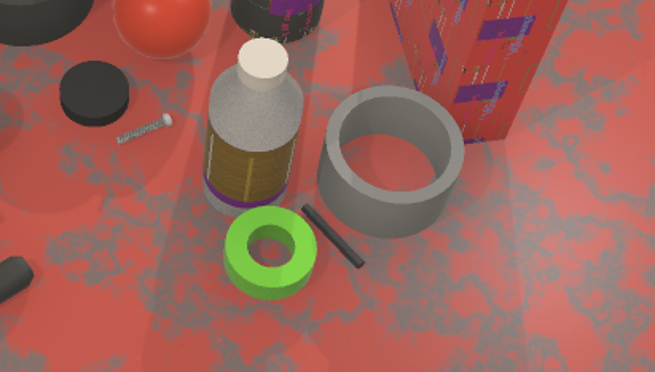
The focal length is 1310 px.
Q1. For this image, determine the depth of the spot at pixel column 294, row 115.
Options: 1618mm | 813mm
A1. 813mm

Q2. Is the spot at pixel column 93, row 66 less than 2000mm away from where the picture was taken?
Options: No | Yes
A2. Yes

Q3. How far is the spot at pixel column 475, row 280 from me, looking through this camera?
Options: 487mm | 1637mm | 265mm | 892mm
A3. 892mm

Q4. How much distance separates the camera from the spot at pixel column 0, row 209?
Options: 445mm | 871mm
A4. 871mm

Q5. what is distance of the spot at pixel column 11, row 15 to the camera
Options: 910mm | 4065mm | 1923mm | 430mm
A5. 910mm

Q6. I need the actual distance from the spot at pixel column 7, row 272 to the spot at pixel column 294, row 115, not the on-screen one.
Options: 455mm | 210mm
A6. 210mm

Q7. Depth of the spot at pixel column 343, row 189 from the viewer?
Options: 871mm | 570mm
A7. 871mm

Q8. What's the 3D distance the spot at pixel column 0, row 209 to the spot at pixel column 11, row 15?
Options: 76mm | 497mm | 265mm | 142mm
A8. 142mm

